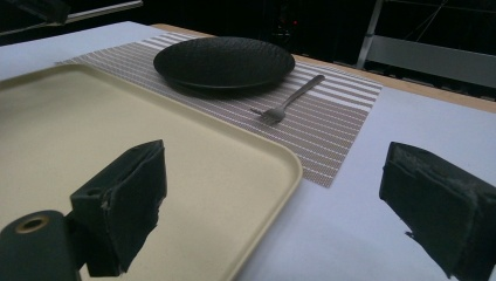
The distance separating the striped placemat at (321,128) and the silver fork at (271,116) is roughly 6 cm.
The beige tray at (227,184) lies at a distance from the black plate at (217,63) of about 25 cm.
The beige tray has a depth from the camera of 21 cm.
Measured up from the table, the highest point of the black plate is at 2 cm.
